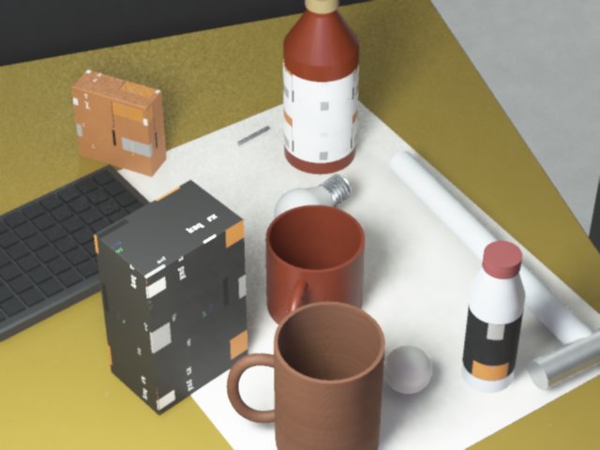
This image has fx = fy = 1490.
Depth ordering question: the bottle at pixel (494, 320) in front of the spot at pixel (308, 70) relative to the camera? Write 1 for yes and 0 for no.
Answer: 1
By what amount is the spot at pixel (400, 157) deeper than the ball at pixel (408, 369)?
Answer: About 0.2m
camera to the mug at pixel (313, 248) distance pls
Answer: About 1.3m
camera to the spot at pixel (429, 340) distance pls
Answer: About 1.3m
